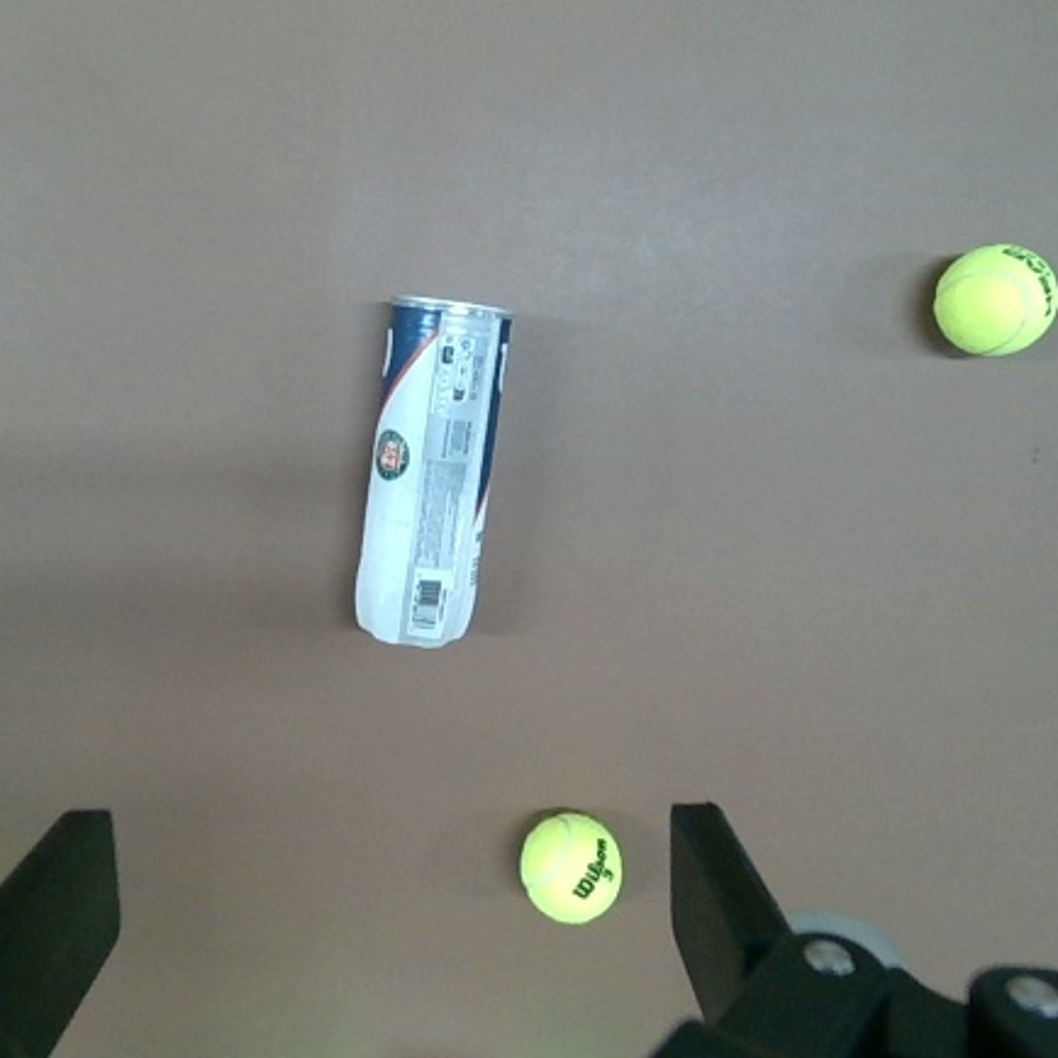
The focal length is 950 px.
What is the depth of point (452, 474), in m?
0.557
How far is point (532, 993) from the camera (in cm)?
68.6
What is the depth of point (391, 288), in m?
0.609
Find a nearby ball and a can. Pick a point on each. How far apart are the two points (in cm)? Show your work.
Nearby ball: at (571, 866), depth ≈ 61.0 cm
Can: at (437, 471), depth ≈ 55.6 cm
Offset across the image ≈ 27.0 cm
Depth offset = 61.0 − 55.6 = 5.4 cm
Total distance = √(offset across the image² + depth offset²) = √(27.0² + 5.4²) = 27.5 cm
